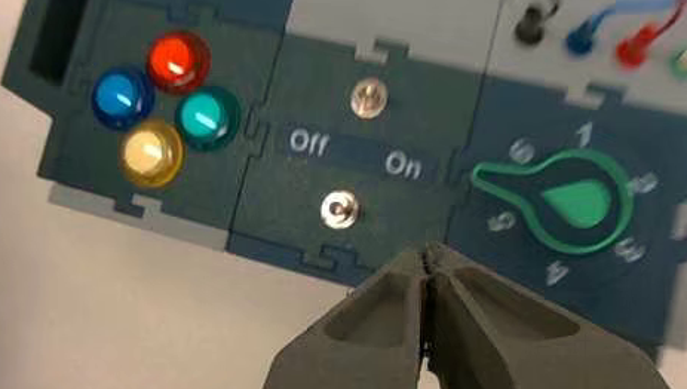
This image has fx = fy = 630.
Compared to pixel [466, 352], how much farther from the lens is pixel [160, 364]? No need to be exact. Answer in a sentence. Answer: Depth difference is 0.30 m.
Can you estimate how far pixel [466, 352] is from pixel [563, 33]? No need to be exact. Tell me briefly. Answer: Around 0.21 m, point to point.
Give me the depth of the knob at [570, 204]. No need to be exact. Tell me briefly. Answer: 0.25 m, roughly.
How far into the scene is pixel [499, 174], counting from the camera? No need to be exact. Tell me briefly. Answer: Looks like 0.26 m.
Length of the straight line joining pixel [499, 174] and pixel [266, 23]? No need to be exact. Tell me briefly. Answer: Somewhere around 0.14 m.
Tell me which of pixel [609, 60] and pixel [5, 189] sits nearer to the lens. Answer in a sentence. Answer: Pixel [609, 60] sits closer.
